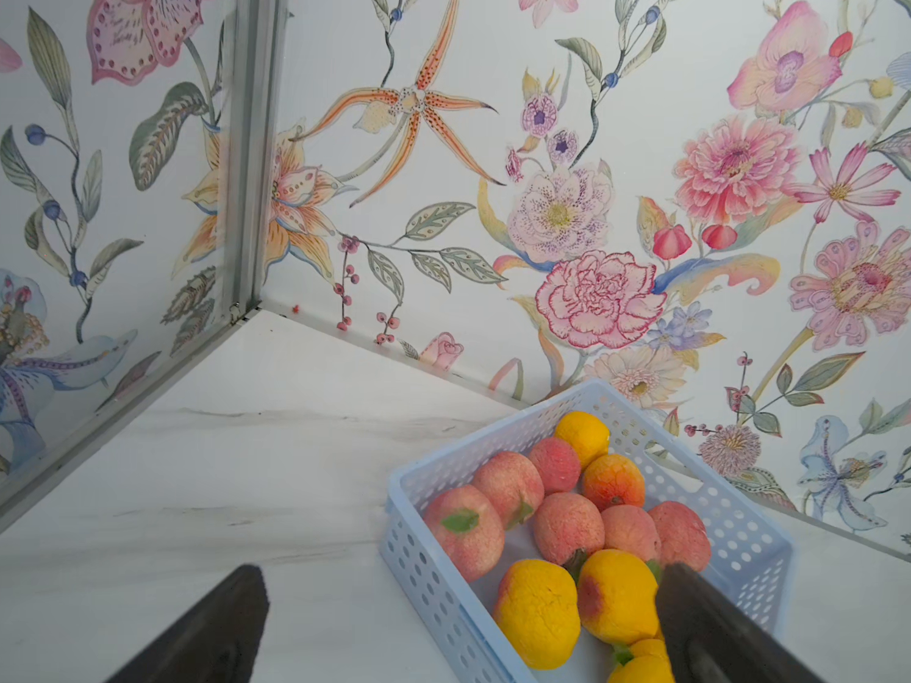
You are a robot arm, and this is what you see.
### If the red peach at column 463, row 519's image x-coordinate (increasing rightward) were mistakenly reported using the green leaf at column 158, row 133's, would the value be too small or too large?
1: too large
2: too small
2: too small

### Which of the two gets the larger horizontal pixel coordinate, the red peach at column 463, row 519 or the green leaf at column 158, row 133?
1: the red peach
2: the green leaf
1: the red peach

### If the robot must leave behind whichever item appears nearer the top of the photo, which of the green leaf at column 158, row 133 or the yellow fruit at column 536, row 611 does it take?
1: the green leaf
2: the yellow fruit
2: the yellow fruit

